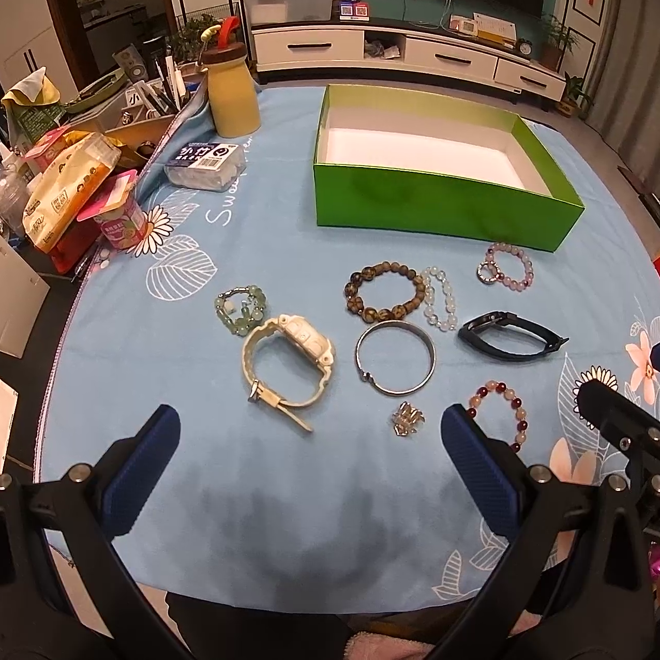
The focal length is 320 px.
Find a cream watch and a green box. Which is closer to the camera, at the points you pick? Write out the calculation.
Cream watch: at (299, 331), depth ≈ 20.2 cm
Green box: at (419, 161), depth ≈ 34.8 cm
Depths: 20.2 < 34.8
Closer to the camera: cream watch
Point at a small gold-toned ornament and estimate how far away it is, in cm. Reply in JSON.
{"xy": [408, 416], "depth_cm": 20.6}
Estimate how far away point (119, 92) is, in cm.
35.3
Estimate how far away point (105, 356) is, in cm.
24.2
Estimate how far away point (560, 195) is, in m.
0.249
